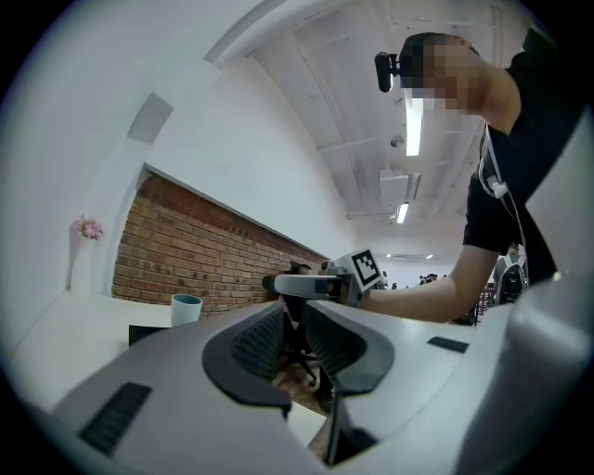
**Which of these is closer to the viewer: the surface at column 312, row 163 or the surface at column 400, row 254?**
the surface at column 312, row 163

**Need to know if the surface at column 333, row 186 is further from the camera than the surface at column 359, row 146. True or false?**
true

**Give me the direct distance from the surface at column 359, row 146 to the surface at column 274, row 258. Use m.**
2.29 m

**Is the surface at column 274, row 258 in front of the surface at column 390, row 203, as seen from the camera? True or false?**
true

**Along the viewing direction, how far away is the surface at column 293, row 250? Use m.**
1.75 m

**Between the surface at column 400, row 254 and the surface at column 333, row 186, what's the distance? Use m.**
3.38 m

